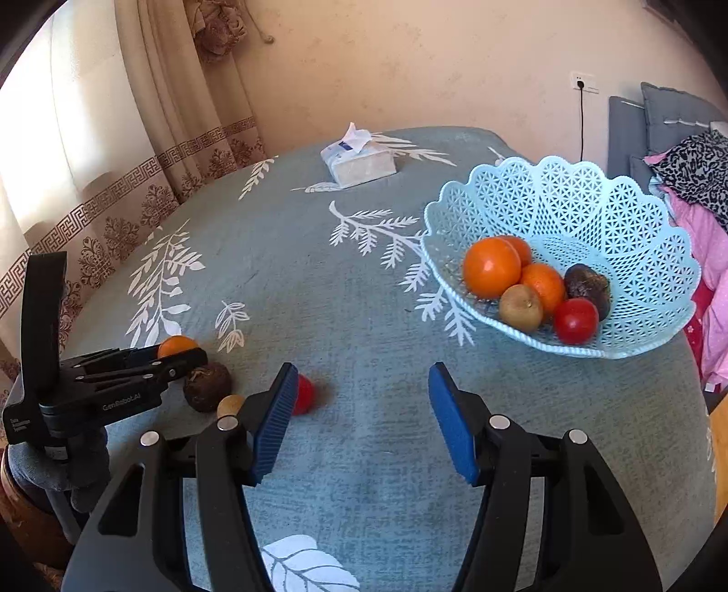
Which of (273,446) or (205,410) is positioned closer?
(273,446)

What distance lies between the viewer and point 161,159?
1.851 ft

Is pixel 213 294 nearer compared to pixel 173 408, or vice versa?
pixel 173 408

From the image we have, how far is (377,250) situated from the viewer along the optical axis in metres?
0.265

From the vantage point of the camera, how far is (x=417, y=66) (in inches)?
31.98

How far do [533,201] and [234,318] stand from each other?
30.5 centimetres

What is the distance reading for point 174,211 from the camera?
1.909 ft

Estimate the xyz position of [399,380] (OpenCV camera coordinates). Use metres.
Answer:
(0.024, 0.049, 0.163)

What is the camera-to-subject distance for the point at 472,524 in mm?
88

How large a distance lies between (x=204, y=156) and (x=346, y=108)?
0.604 meters

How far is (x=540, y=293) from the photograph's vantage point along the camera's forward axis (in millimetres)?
143

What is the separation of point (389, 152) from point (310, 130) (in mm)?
879

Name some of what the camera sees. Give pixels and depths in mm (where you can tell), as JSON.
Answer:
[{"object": "brownish kiwi-like fruit", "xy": [521, 308], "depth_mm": 132}, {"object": "dark purplish fruit", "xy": [587, 283], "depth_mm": 131}, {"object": "pale blue lattice basket", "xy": [637, 219]}, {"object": "red tomato", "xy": [576, 320], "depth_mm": 121}]

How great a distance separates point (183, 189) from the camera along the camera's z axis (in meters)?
0.647

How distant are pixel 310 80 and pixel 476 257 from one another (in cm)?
117.3

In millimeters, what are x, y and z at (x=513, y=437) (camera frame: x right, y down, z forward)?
(44, 40, 66)

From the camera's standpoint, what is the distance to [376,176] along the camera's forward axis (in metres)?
0.392

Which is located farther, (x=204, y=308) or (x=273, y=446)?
(x=204, y=308)
